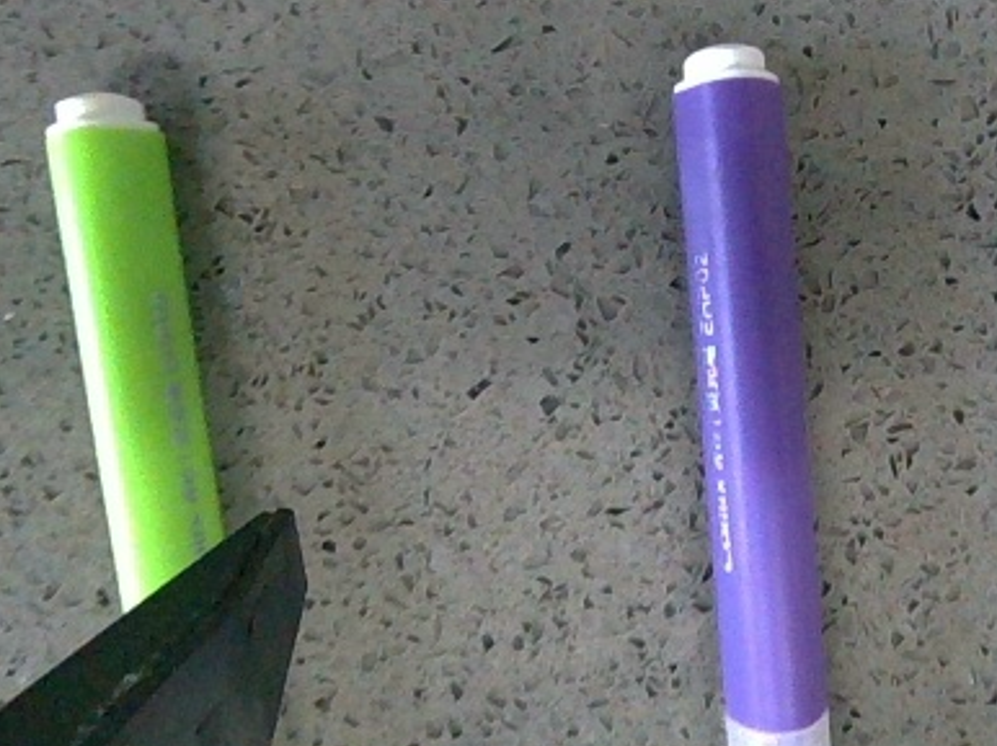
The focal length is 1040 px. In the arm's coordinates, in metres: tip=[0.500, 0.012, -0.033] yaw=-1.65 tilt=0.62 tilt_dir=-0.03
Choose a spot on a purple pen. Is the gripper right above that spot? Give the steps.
Purple pen: pixel (727, 104)
Going straight down, the gripper lands at: (679, 518)
Error right in the picture: about 0.005 m
Error up in the picture: about 0.058 m
Picture right, in the arm's axes = (cos(yaw), sin(yaw)) = (cos(-1.65), sin(-1.65)) = (-0.079, -0.997)
Picture up, in the arm's axes = (-sin(yaw), cos(yaw)) = (0.997, -0.079)
Move = error right * picture right + error up * picture up = 0.005 * (-0.079, -0.997) + 0.058 * (0.997, -0.079) = (0.057, -0.010) m
New position = tip + move = (0.500, 0.012) + (0.057, -0.010) = (0.557, 0.002) m
Distance to move = sqrt(0.057^2 + (-0.010)^2) = 0.058 m
Lined up (within 0.02 m)? 0.058 >= 0.02, so no
